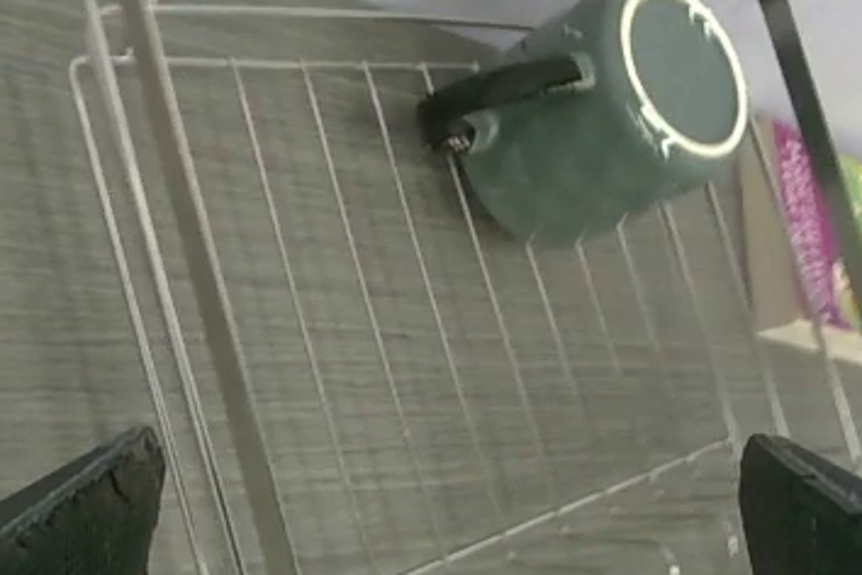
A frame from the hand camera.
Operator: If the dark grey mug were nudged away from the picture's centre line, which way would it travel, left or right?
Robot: Right.
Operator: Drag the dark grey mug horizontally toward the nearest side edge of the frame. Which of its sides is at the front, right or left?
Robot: Right.
